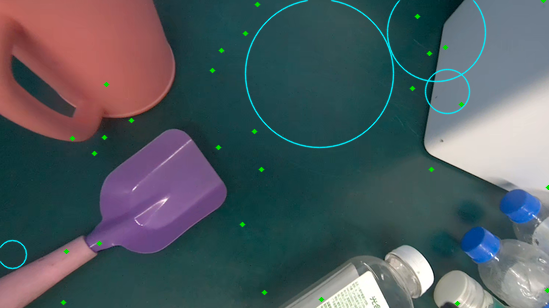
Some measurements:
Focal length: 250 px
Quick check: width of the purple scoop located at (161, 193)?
The purple scoop located at (161, 193) has a width of 6.8 cm.
